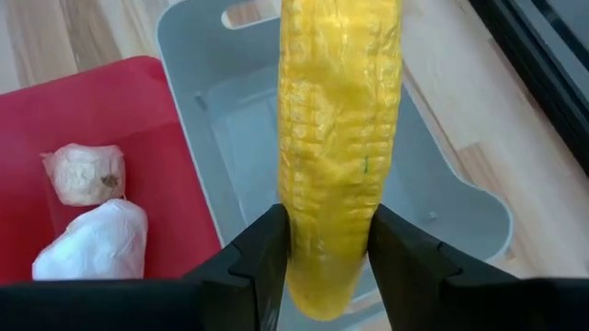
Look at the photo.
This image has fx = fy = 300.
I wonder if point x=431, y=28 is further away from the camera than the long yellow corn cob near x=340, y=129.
Yes
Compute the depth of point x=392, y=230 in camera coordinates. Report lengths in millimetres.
Maybe 82 millimetres.
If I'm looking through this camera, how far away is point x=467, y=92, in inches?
Close to 10.1 inches.
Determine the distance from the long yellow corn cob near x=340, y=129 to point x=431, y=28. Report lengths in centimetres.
Around 24.7 centimetres, point to point.
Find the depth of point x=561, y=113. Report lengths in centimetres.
It's roughly 24.5 centimetres from the lens.
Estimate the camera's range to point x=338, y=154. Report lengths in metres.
0.086 metres.
